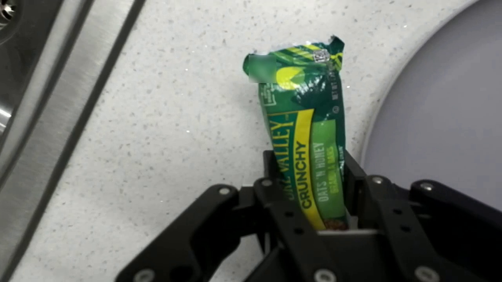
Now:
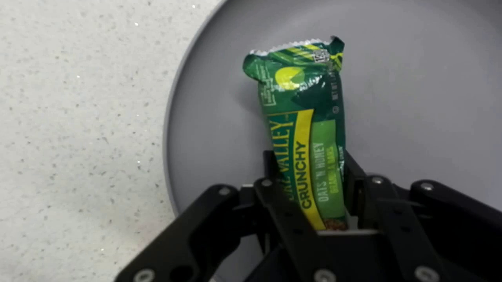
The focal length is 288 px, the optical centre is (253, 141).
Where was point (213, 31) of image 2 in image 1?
[398, 84]
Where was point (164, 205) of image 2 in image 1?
hidden
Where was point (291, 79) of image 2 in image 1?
moved
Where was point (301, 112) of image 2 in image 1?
moved
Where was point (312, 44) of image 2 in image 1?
moved
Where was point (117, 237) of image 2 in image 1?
hidden
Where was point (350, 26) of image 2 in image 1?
out of view
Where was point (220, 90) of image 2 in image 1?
[402, 138]
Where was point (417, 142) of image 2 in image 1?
out of view
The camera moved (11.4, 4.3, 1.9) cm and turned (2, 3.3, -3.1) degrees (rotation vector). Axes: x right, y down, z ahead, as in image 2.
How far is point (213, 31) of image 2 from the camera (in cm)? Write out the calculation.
Match in image 1: (398, 84)
Lens distortion: small
Corrected for the turn = (398, 84) rotated by (-2, -3.3, 3.1) degrees = (380, 103)
Disparity in x = 380 - 213 = 167 px
Pixels from centre = 380 - 253 = 127 px
Depth = (focal length * move right - pixels from centre * move ahead) / disparity = (288 * 11.4 - 127 * 1.9) / 167 = (3283.2 - 241.3) / 167 = 3041.9 / 167 = 18.2 cm
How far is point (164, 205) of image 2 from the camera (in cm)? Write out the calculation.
Match in image 1: hidden, so can't triangulate
Estimated depth ~ 20.0 cm
